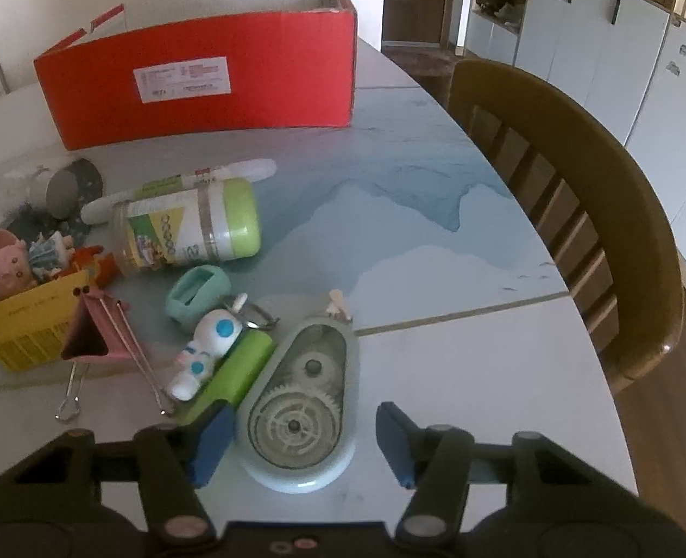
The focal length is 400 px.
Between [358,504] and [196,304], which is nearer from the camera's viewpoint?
[358,504]

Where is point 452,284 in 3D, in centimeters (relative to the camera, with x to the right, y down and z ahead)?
(6.3, 0.2, 22.5)

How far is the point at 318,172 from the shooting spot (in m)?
0.29

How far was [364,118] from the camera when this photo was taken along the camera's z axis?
1.138ft

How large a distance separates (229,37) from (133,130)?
0.13m

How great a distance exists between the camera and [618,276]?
0.28m

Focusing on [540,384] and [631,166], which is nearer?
[540,384]

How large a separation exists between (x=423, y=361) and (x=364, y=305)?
4.4 cm

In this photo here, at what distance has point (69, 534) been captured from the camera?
4.1cm

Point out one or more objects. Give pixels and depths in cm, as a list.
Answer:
- correction-tape dispenser (301, 405): 16.1 cm
- counter (425, 205): 26.9 cm
- red box (206, 75): 28.1 cm

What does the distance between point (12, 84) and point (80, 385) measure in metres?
1.40

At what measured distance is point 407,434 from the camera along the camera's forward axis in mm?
100

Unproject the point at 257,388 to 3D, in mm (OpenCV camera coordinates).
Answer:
(-36, 46, 164)

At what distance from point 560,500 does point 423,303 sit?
0.16 metres

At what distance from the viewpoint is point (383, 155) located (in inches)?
12.09

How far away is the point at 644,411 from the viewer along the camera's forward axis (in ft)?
3.02

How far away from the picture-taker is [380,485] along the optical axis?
0.15m

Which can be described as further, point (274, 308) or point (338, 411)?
point (274, 308)
